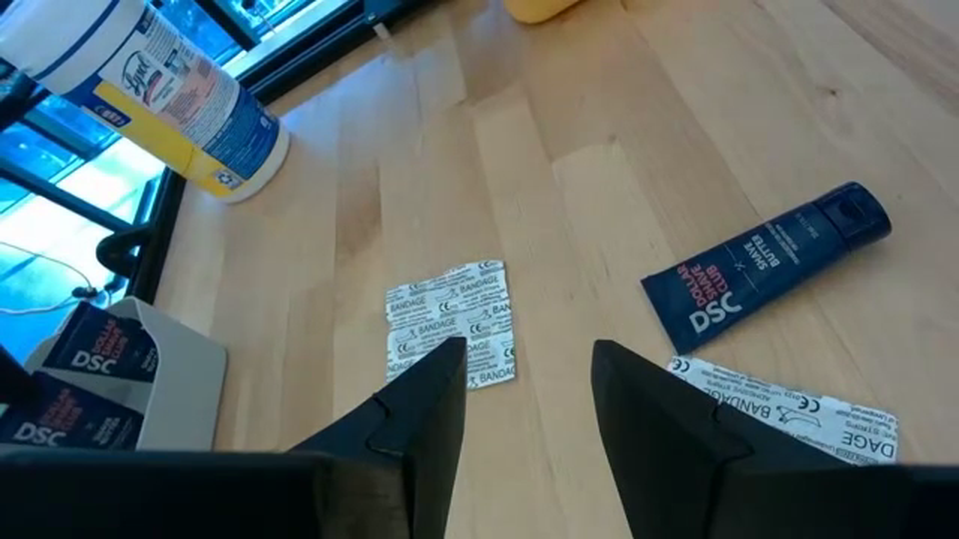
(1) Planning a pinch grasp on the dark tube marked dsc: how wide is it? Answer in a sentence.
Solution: The physical width of the dark tube marked dsc comes out to 3.3 cm.
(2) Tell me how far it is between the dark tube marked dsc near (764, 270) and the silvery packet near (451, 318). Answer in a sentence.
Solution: Going straight from the dark tube marked dsc to the silvery packet covers 17.7 cm.
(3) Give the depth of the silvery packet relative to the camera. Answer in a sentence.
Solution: In camera coordinates, the silvery packet has a depth of 31.2 cm.
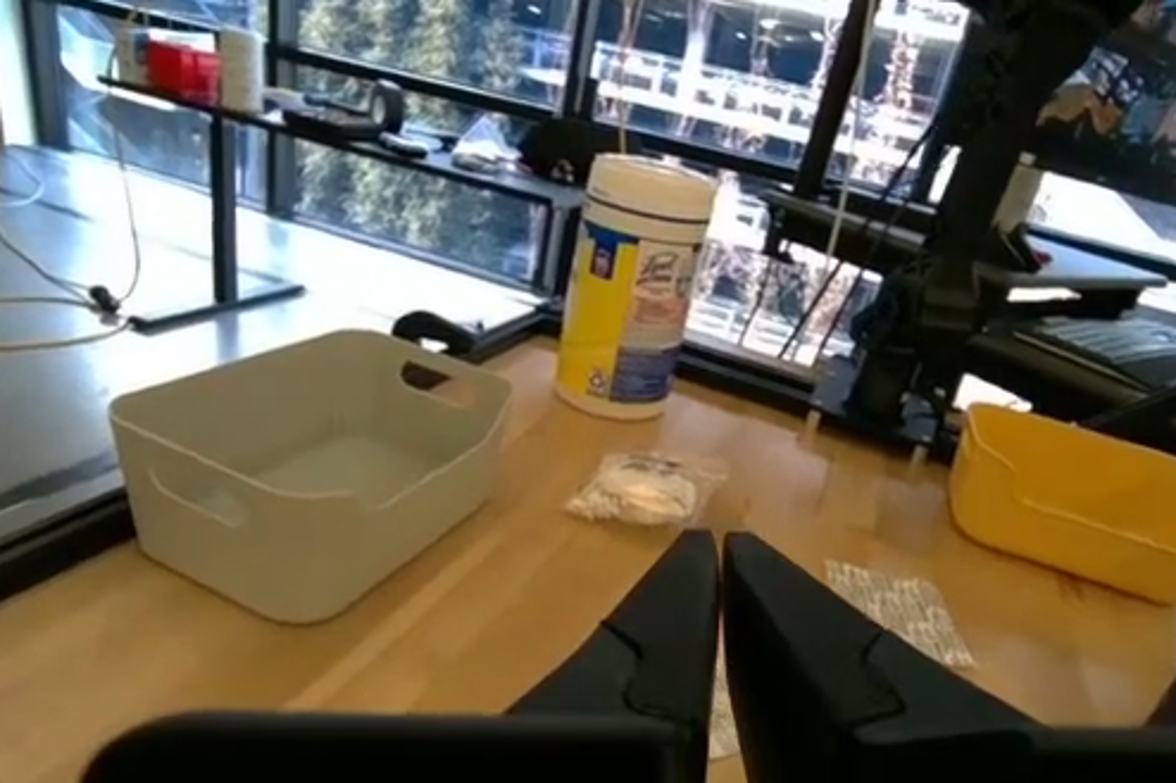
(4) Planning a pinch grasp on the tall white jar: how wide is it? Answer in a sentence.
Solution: The physical width of the tall white jar comes out to 10.2 cm.
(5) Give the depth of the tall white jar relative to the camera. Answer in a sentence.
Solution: In camera coordinates, the tall white jar has a depth of 62.4 cm.
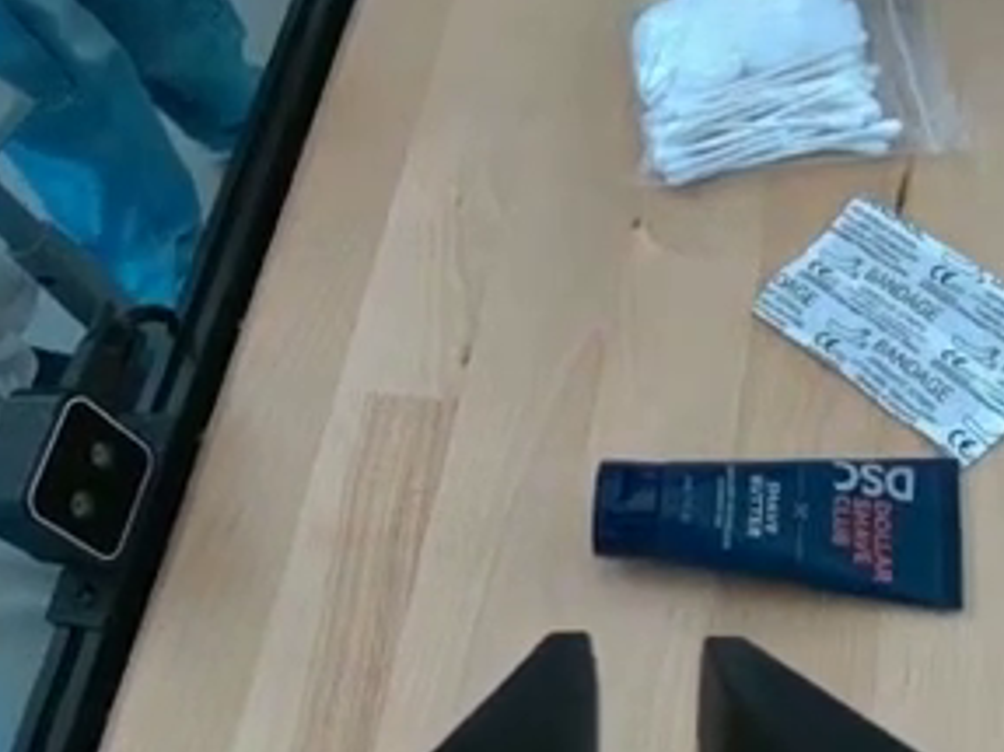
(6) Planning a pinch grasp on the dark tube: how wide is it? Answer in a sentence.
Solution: The physical width of the dark tube comes out to 3.5 cm.
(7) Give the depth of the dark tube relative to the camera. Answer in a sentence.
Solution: In camera coordinates, the dark tube has a depth of 31.5 cm.
